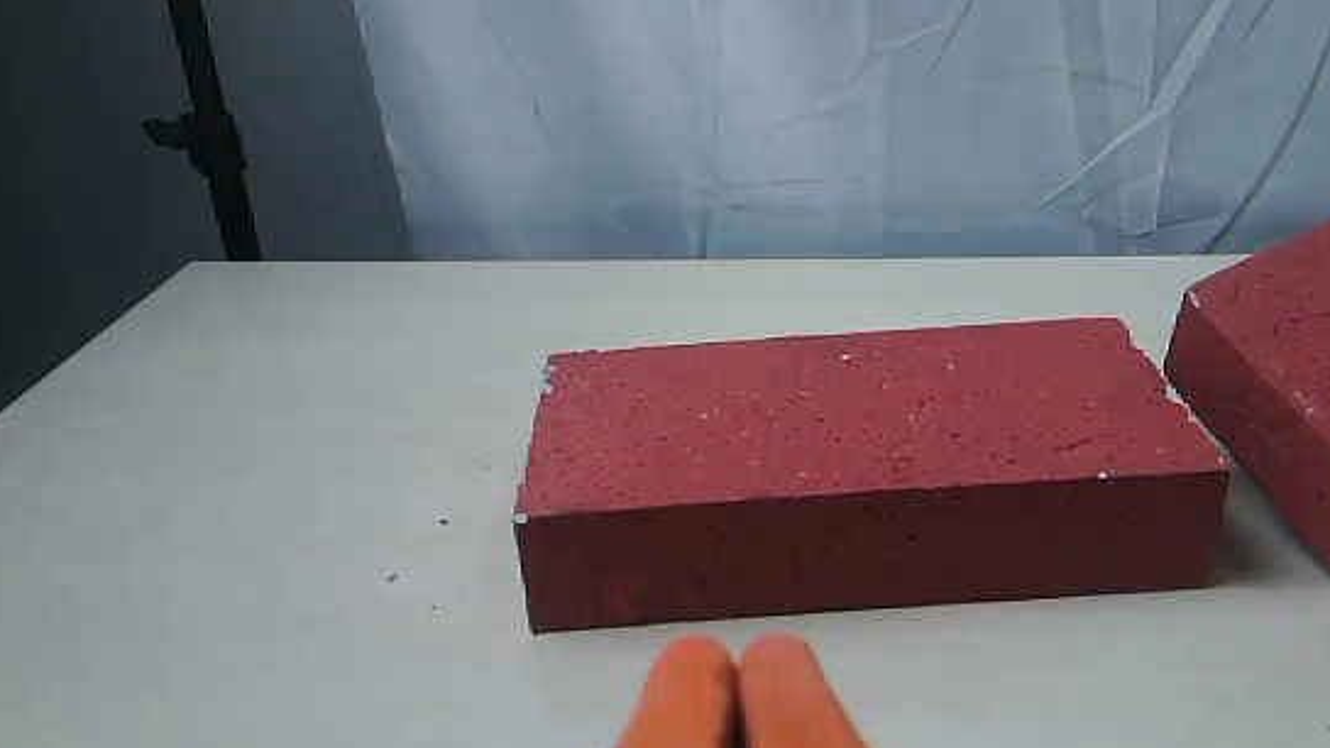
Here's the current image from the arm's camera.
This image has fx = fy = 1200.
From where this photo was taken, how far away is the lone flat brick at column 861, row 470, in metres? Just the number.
0.404
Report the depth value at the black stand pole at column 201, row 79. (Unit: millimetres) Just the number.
733
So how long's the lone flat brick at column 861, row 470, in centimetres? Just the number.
23.4
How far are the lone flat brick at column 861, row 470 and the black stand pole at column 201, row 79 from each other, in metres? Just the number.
0.536
